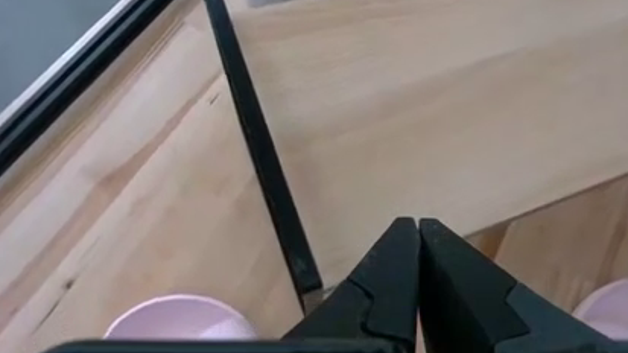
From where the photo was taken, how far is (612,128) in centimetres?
29.8

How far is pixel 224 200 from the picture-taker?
0.441 meters

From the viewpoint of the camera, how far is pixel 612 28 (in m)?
0.328

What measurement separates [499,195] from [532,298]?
0.766 ft

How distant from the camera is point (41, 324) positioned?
40.7 cm

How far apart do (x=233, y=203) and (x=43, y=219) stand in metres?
0.153

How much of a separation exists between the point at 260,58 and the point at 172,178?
0.172 m

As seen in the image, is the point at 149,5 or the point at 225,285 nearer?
the point at 225,285

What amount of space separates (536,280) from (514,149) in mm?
168

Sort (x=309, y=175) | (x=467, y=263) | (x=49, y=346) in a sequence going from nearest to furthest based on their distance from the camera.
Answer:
(x=467, y=263)
(x=309, y=175)
(x=49, y=346)

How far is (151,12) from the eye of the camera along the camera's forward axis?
515 millimetres

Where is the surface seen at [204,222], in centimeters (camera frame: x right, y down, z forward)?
(-9.1, 3.9, 43.4)

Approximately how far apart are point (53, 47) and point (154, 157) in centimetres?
142.7

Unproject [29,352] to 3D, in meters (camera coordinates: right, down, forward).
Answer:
(-0.209, 0.130, 0.399)

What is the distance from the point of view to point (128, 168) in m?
0.454

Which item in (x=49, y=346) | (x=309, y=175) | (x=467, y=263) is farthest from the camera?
(x=49, y=346)

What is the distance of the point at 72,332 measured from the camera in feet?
1.325

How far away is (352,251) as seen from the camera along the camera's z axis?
0.274 meters

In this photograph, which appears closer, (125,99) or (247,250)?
(247,250)

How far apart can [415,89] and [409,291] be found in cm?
26.0

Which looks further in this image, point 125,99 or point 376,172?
point 125,99

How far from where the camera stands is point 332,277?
0.269 m

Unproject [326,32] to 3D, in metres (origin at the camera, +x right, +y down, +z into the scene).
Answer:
(0.009, -0.097, 0.331)
